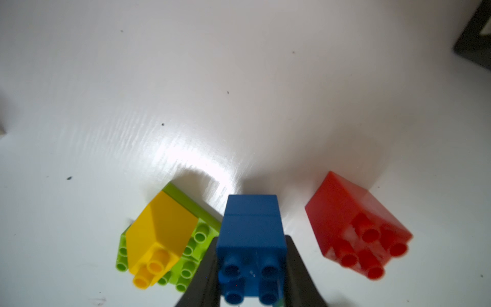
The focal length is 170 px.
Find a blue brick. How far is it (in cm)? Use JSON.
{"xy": [251, 244], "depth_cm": 7.5}
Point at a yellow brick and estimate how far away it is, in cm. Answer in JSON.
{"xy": [159, 233], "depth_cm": 9.4}
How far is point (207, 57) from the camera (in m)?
0.093
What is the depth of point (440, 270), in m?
0.139
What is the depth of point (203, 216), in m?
0.120
